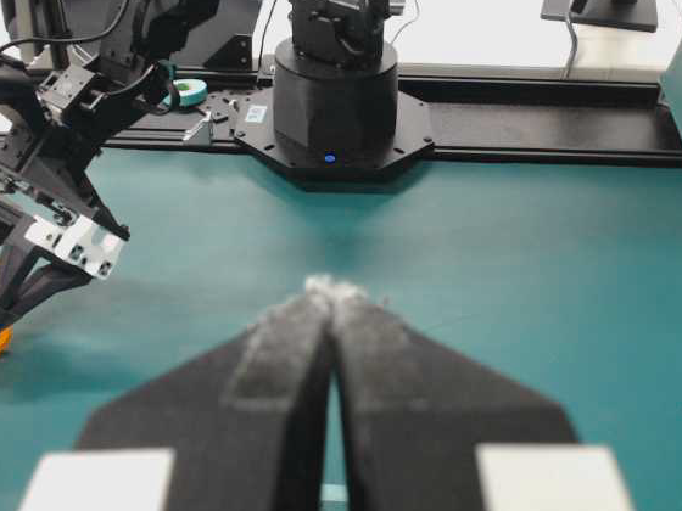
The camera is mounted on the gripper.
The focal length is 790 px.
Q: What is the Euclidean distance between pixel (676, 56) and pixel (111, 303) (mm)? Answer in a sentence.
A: The direct distance between pixel (676, 56) and pixel (111, 303) works out to 549 mm.
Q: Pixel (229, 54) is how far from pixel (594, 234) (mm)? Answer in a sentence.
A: Pixel (594, 234) and pixel (229, 54) sit about 385 mm from each other.
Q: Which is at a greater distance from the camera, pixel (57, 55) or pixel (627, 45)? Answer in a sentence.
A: For pixel (57, 55) versus pixel (627, 45), the deeper object is pixel (627, 45).
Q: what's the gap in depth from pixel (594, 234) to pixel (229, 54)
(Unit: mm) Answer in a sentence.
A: The distance from the camera to pixel (229, 54) exceeds that to pixel (594, 234) by 147 mm.
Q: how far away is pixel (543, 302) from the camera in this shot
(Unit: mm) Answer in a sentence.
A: Judging by eye, pixel (543, 302) is 552 mm from the camera.
